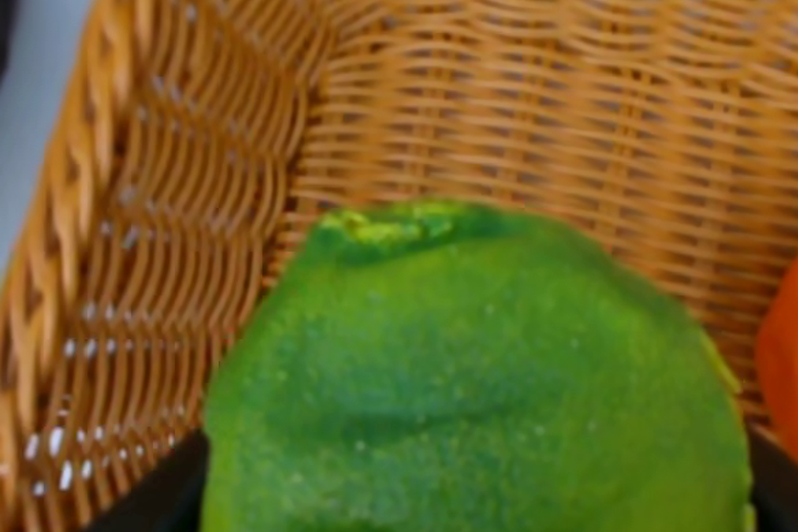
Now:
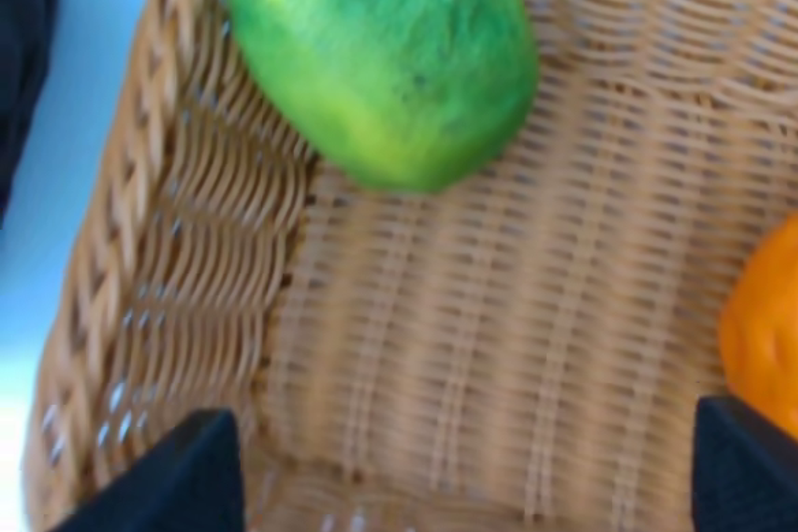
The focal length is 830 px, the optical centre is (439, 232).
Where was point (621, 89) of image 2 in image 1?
[637, 76]
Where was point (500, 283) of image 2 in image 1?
hidden
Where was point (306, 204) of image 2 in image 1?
[287, 210]
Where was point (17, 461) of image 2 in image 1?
out of view
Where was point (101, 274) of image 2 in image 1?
[39, 295]
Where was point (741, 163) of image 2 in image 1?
[774, 158]
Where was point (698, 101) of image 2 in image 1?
[725, 89]
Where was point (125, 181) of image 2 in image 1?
[66, 187]
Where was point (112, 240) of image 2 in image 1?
[52, 255]
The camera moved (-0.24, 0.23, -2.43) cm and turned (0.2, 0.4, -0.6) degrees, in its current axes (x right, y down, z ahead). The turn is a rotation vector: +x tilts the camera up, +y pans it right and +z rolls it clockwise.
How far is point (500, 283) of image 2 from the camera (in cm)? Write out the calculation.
Same point in image 1: hidden, so can't triangulate
Depth: about 22.3 cm
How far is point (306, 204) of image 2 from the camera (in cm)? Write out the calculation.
Same point in image 1: (287, 210)
Lens distortion: small
With the camera's turn undone = (287, 210) rotated by (-0.2, -0.4, 0.6) degrees = (281, 211)
Parallax in x = 281 - 306 = -25 px
Pixels from centre = 281 - 439 = -158 px
Depth = (focal length * move right - pixels from centre * move ahead) / parallax = (830 * (-0.24) - (-158) * (-2.43)) / (-25) = (-199.2 - 383.94) / (-25) = -583.14 / (-25) = 23.3 cm
